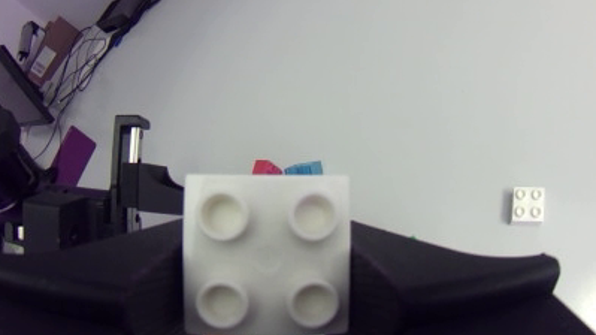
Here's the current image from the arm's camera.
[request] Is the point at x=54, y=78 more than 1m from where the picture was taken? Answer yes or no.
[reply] Yes
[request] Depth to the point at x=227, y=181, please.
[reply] Approx. 0.075m
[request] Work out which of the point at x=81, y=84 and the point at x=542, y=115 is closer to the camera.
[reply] The point at x=542, y=115
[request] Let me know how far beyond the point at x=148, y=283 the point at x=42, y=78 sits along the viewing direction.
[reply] Approx. 1.654m
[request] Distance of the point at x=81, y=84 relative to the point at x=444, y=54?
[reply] Approx. 1.050m
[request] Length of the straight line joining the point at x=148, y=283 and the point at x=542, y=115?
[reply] Approx. 0.366m
